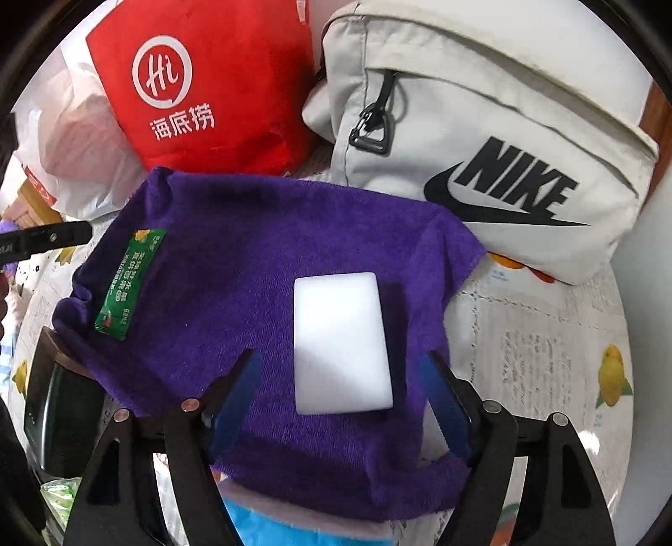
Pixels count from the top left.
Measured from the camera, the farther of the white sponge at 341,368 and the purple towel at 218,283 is the purple towel.
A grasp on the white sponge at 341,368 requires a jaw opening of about 4.8 cm.
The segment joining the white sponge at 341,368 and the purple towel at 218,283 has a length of 12.6 cm.
